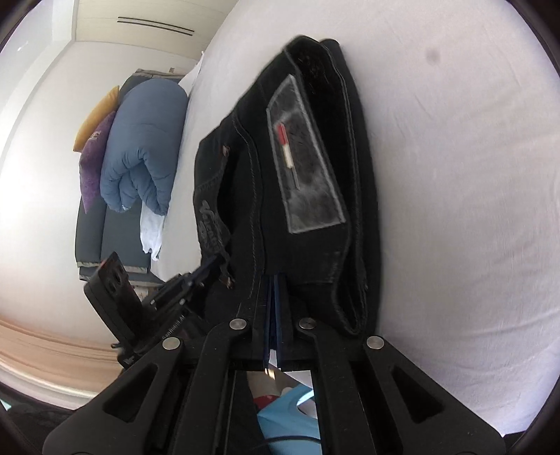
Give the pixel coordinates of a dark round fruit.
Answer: Can't see any dark round fruit
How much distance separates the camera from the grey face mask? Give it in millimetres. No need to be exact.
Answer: Not visible
Estimate how far from the lens pixel (292,54) is. Give it in millimetres. No need to be exact.
Answer: 119mm
Where in the image do you see the grey label, and how far from the camera (in millimetres)?
Answer: (304,164), 111mm
I'm wondering how far pixel (274,287) is from pixel (105,244). Give it in millimetres. No need to be exact.
Answer: 1998mm
Could you check which is nearer to the camera, pixel (327,332) or the rolled blue duvet?
Answer: Pixel (327,332)
